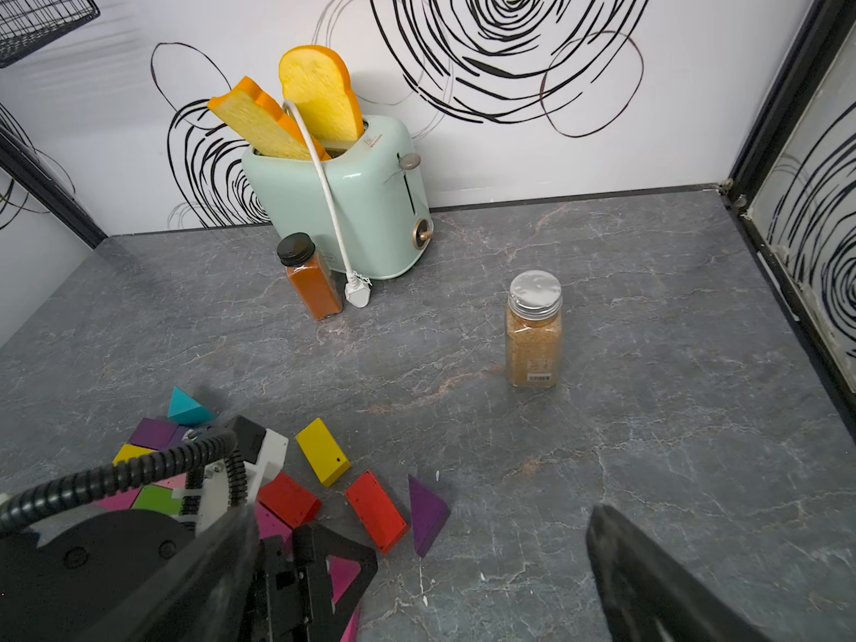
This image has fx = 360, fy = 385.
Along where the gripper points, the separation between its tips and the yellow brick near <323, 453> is 0.204 m.
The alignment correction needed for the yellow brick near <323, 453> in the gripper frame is 0.101 m left and 0.185 m down.
